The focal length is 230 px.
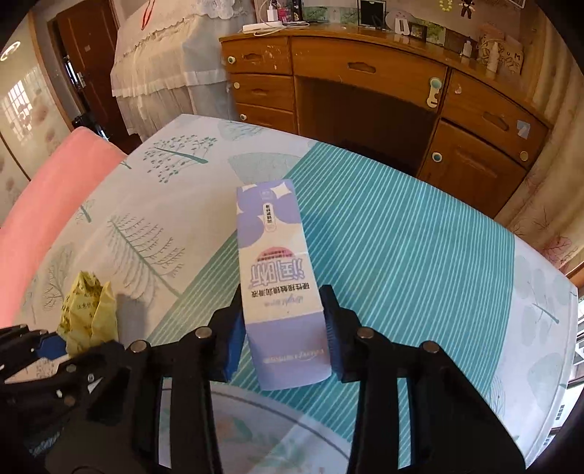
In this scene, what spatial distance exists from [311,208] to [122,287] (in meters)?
0.17

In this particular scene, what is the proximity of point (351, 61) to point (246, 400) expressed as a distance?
0.74 m

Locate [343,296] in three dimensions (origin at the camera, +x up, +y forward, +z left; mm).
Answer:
(-41, 132, -35)

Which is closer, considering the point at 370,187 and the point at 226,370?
the point at 226,370

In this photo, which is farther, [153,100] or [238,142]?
[153,100]

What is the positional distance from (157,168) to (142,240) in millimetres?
104

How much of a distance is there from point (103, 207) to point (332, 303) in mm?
279

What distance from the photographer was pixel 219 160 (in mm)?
219

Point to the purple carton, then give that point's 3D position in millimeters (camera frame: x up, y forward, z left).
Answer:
[279,277], at (-21, 101, 3)

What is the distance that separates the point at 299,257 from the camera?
106 millimetres

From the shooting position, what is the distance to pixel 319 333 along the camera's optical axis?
0.09m

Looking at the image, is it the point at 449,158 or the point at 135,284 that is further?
the point at 449,158

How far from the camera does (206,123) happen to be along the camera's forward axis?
276mm

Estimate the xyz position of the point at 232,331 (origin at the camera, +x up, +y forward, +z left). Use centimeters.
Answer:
(-3.8, 7.7, 2.0)

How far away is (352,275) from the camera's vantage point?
0.14 metres

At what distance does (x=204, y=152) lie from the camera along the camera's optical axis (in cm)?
23.3

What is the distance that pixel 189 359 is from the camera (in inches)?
2.40

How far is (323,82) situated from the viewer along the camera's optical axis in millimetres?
617
